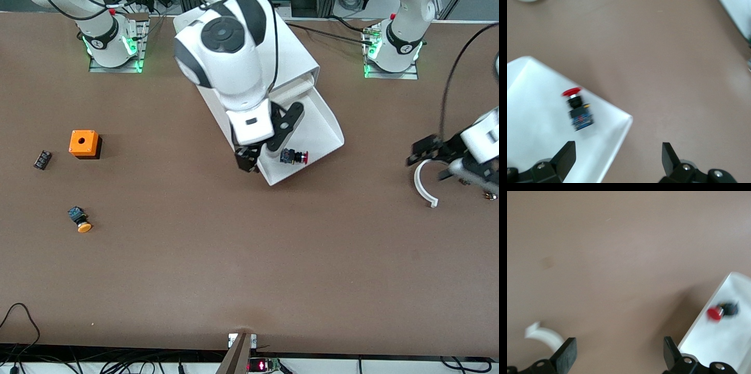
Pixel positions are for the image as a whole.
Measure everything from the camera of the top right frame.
Query: From the wrist camera view, is the white tray located at <537, 114> on the gripper's left side?
Result: Yes
Query: What's the lateral misalignment of the button located at <577, 108> relative to the jaws? Give it in inches.
Result: 3.5 in to the left
Query: Is the gripper going to be short of the white tray located at <537, 114> even after moving 4 in in the direction it points?
Result: Yes
Query: How far ahead along the tool axis is the button located at <577, 108> from the TCP? Give it in inches.
Result: 4.8 in
